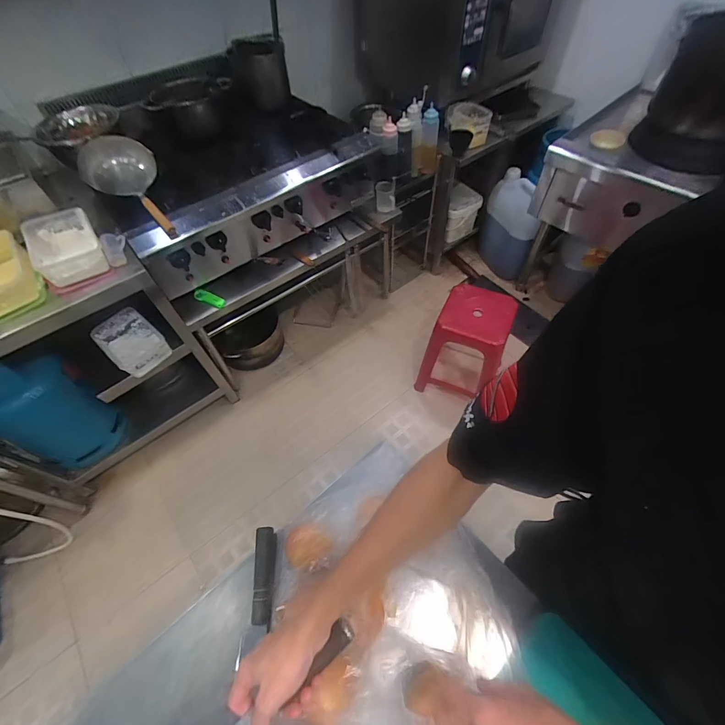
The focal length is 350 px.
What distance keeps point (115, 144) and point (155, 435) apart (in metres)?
1.061

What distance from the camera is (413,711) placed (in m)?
0.423

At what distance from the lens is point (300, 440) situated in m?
1.577

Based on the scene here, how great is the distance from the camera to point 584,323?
0.284m

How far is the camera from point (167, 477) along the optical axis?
56.30 inches

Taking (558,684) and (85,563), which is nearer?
(558,684)

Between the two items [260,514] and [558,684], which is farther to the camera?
[260,514]

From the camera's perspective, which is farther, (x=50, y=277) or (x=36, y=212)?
(x=36, y=212)

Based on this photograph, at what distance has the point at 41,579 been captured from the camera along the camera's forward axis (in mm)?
1257

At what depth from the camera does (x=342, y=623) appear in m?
0.417

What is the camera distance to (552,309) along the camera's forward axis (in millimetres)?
1901

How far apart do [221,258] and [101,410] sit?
2.365ft

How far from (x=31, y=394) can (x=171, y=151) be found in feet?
3.278

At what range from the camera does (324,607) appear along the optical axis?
14.87 inches

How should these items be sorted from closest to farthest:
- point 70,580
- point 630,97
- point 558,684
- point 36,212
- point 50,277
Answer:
1. point 558,684
2. point 50,277
3. point 36,212
4. point 70,580
5. point 630,97

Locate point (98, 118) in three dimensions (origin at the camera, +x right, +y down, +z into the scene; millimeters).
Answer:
(-877, -813, 1179)

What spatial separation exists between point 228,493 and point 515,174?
1.948m

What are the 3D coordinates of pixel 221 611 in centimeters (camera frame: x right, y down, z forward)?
(-22.2, 39.1, 55.7)

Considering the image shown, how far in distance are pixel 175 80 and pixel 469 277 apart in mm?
1533

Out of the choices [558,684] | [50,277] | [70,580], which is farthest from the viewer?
[70,580]

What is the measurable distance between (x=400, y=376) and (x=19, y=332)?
4.348ft

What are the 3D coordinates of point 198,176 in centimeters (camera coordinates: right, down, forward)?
(-62.9, -71.5, 136.1)

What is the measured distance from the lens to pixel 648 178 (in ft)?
4.094
